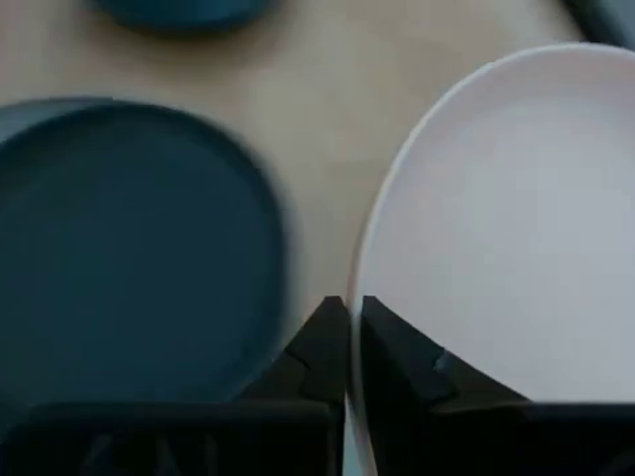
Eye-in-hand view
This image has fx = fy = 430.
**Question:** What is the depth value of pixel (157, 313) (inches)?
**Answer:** 8.9 inches.

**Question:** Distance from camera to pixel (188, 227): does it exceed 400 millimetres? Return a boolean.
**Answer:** False

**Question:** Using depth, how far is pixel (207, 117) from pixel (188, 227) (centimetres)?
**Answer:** 9.5 centimetres.

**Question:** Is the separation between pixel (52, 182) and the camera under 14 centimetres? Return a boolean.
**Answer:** False

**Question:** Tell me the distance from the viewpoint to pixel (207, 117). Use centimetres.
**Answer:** 29.4 centimetres.

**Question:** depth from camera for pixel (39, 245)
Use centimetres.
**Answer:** 22.4 centimetres.

